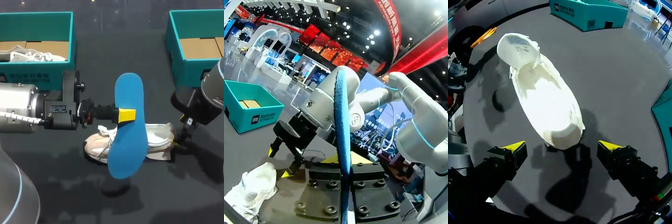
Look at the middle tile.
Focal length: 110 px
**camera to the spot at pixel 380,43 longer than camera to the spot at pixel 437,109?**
Yep

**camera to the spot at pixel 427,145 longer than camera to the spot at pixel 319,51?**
Nope

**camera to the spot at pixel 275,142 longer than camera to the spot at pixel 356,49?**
Nope

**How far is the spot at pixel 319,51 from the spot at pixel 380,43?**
13.2 feet

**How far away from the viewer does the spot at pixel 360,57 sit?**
23.0 feet

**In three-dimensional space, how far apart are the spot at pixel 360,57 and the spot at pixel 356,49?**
2.1 feet

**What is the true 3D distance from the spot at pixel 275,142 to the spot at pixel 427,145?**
1.5 feet

